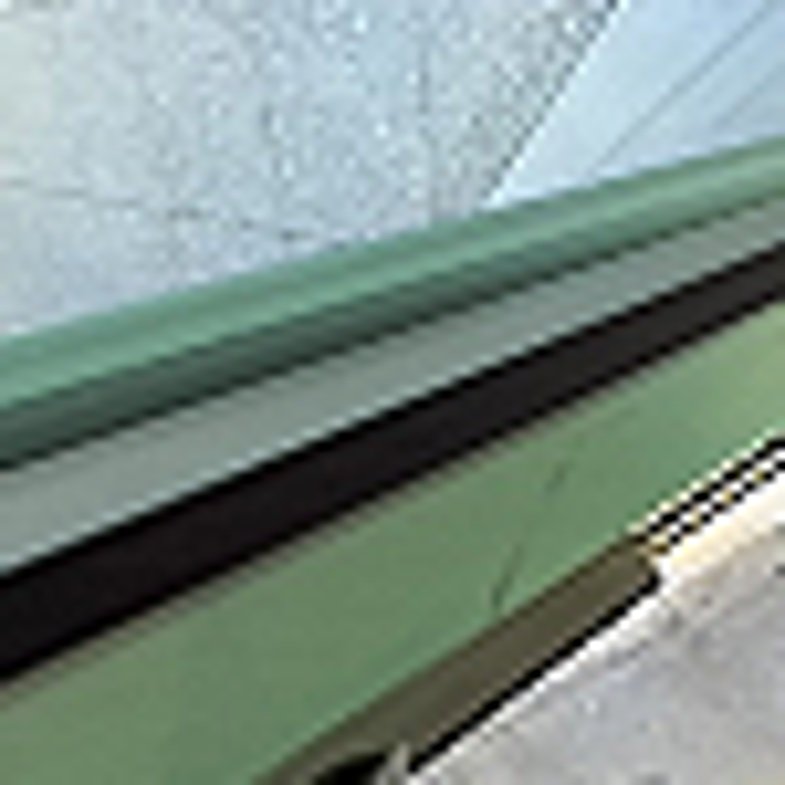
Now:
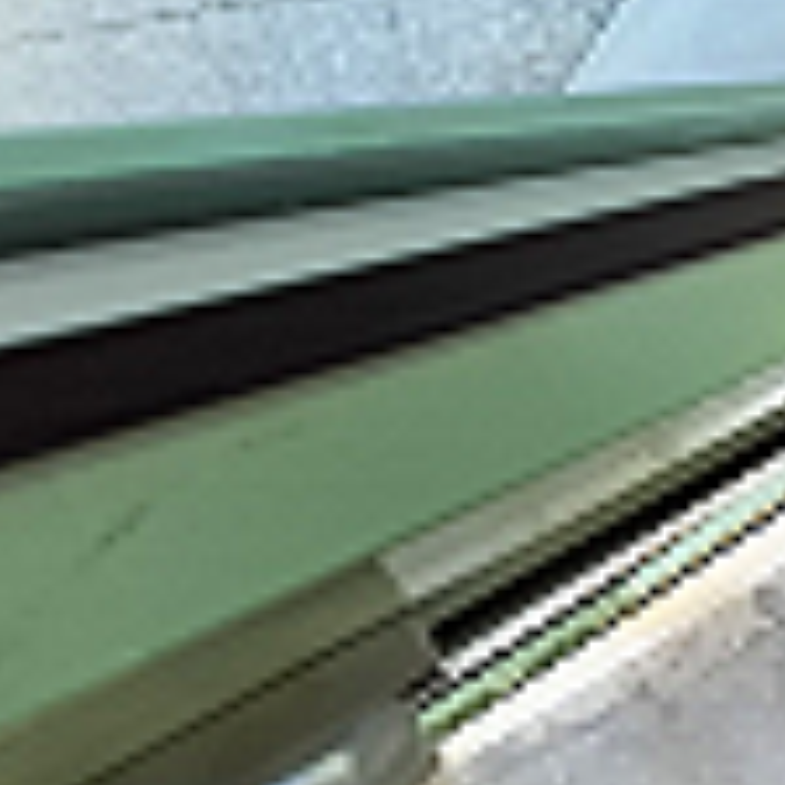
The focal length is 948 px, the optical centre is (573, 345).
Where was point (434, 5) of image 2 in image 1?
out of view
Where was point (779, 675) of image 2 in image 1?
out of view
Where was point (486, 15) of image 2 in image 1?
out of view
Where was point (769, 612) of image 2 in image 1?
out of view
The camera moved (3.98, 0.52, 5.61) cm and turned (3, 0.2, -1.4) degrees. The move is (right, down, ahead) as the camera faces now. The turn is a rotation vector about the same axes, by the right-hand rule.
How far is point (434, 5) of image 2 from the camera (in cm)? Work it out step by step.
Same point in image 1: out of view, so can't triangulate
Depth by eye ≈ 126.9 cm
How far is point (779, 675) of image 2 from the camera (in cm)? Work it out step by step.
Same point in image 1: out of view, so can't triangulate
Depth by eye ≈ 132.9 cm
